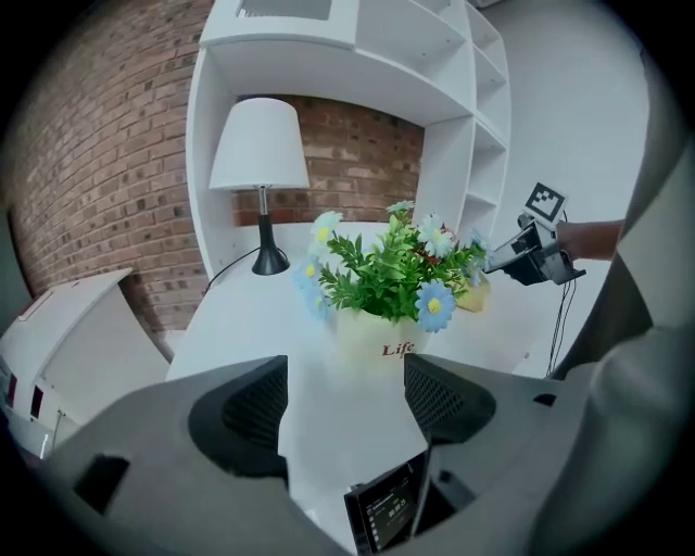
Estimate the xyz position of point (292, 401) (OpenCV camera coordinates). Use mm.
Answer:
(-59, 133, 144)

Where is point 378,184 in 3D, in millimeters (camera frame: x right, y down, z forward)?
(128, -394, 638)

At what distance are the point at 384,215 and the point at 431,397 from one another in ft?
2.474

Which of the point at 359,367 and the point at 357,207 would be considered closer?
the point at 359,367

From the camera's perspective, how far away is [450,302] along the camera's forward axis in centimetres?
10.5

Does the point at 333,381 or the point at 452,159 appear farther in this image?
the point at 452,159

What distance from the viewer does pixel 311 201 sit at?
58.3cm

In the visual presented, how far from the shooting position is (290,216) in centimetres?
58.1

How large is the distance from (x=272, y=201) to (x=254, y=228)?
12.9cm

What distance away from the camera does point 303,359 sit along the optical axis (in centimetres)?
19.2

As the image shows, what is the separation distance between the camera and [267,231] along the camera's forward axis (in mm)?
357

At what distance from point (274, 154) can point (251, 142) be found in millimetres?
45

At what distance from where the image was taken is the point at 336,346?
0.706 feet

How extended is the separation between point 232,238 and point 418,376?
0.555 m

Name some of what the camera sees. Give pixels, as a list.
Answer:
- flower pot (375, 343)

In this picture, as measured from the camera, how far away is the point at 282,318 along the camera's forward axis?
254mm

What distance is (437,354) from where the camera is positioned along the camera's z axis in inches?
8.11

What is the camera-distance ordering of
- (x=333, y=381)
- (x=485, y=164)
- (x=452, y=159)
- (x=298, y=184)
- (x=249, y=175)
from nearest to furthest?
(x=333, y=381), (x=249, y=175), (x=298, y=184), (x=452, y=159), (x=485, y=164)
